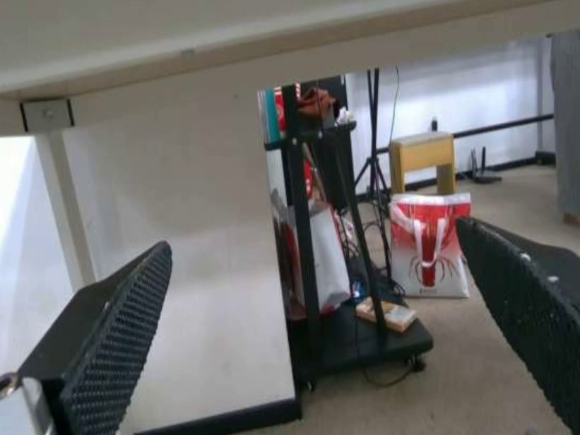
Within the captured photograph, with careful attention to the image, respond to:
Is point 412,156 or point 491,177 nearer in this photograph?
point 412,156

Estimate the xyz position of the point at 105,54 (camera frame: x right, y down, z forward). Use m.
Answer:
(-0.134, -0.089, 0.246)

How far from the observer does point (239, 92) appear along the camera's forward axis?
2.254 ft

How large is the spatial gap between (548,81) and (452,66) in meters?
0.85

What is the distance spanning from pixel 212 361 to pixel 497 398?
2.417 feet

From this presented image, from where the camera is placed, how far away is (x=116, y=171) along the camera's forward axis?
0.79 meters

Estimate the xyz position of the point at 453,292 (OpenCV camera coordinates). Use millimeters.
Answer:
(634, 218, 1346)

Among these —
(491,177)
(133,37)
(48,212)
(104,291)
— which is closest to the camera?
(104,291)

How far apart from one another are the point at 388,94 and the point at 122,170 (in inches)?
99.48

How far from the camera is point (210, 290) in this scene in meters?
0.86

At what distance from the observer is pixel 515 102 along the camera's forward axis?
299.8cm

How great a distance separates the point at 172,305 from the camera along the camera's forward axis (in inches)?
33.75

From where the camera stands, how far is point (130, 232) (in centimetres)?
81.8

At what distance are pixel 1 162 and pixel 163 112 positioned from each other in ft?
1.27

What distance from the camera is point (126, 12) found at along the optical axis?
23.8 cm

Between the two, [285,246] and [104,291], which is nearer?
[104,291]

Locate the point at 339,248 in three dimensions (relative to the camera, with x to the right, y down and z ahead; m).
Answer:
(0.165, 0.079, 1.141)

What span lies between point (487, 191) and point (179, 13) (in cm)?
282.2

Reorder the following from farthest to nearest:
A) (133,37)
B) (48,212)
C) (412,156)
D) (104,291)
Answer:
1. (412,156)
2. (48,212)
3. (133,37)
4. (104,291)

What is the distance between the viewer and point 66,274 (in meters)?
0.83

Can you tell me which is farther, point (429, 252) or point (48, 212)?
point (429, 252)

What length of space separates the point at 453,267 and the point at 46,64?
4.451 ft

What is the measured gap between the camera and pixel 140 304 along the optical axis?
0.09 metres
